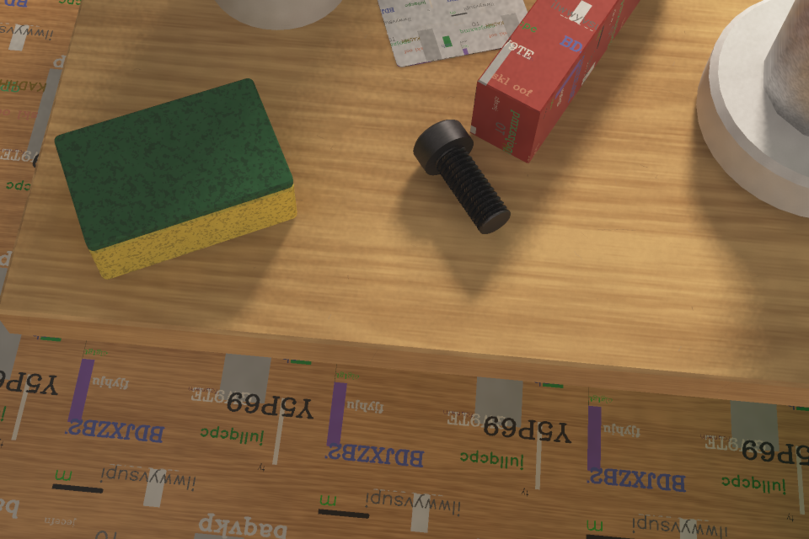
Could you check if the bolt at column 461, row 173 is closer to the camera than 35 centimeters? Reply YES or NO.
NO.

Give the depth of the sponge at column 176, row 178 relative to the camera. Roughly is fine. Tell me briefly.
Approximately 58 centimeters.

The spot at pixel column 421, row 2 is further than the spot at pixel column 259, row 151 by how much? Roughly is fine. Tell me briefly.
10 centimeters, approximately.

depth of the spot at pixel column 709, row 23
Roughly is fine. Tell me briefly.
68 centimeters or so.

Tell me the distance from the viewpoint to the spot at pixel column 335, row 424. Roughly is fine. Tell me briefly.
Close to 130 centimeters.

